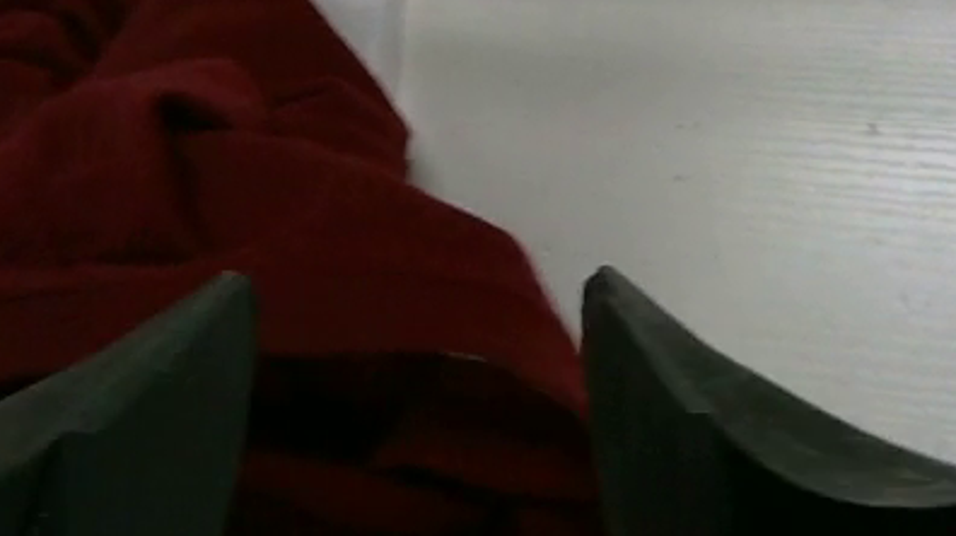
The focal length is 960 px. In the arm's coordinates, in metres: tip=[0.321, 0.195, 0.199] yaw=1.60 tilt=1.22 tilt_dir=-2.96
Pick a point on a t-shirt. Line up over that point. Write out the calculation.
T-shirt: at (155, 184)
Going straight down, the gripper lands at: (540, 338)
Error right in the picture ≈ -0.067 m
Error up in the picture ≈ 0.031 m
Picture right, in the arm's axes = (cos(yaw), sin(yaw)) = (cos(1.60), sin(1.60)) = (-0.029, 1.000)
Picture up, in the arm's axes = (-sin(yaw), cos(yaw)) = (-1.000, -0.029)
Move = error right × picture right + error up × picture up = -0.067 × (-0.029, 1.000) + 0.031 × (-1.000, -0.029) = (-0.029, -0.068) m
Goal = tip + move = (0.321, 0.195) + (-0.029, -0.068) = (0.292, 0.127) m
Distance to move = √((-0.029)² + (-0.068)²) = 0.074 m
Lined up before moving (within 0.02 m)? 0.074 ≥ 0.02, so no
